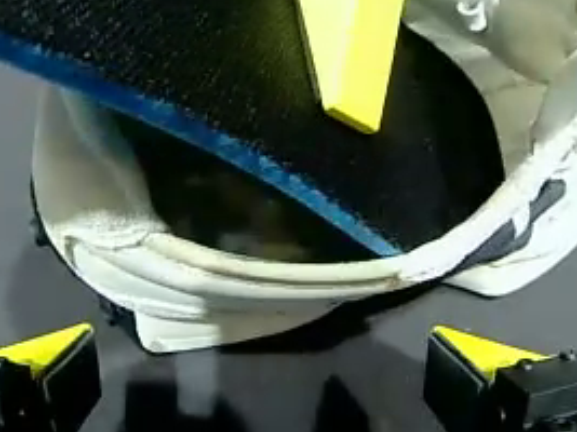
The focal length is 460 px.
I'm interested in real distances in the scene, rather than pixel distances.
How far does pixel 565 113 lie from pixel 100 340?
7.45 inches

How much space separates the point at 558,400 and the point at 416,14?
0.404 feet

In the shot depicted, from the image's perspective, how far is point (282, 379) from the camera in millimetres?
182

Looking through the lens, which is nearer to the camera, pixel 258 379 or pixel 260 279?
pixel 260 279

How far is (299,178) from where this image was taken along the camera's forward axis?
0.252 ft

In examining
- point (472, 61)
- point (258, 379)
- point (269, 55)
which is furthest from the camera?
point (258, 379)

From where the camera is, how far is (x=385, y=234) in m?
0.098

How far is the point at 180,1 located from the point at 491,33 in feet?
0.394

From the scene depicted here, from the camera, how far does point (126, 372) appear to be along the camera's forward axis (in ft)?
0.581

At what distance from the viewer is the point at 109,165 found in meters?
0.100

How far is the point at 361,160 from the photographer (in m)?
0.096

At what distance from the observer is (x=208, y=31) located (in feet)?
0.221

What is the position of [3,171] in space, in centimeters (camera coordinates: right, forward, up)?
(-14.7, 20.2, 2.0)

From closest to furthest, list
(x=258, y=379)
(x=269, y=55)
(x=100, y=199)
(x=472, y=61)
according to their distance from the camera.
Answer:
(x=269, y=55)
(x=100, y=199)
(x=472, y=61)
(x=258, y=379)

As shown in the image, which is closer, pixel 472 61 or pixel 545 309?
pixel 472 61

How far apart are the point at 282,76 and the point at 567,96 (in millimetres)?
71

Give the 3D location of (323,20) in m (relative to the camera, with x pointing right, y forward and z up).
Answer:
(0.007, 0.089, 0.041)

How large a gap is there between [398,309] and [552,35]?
12.9 cm

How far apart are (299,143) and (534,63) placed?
0.112 m

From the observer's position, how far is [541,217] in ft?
0.540

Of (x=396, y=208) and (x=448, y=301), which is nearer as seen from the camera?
(x=396, y=208)

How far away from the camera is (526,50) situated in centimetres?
13.7

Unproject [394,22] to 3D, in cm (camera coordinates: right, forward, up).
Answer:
(2.4, 9.4, 4.3)
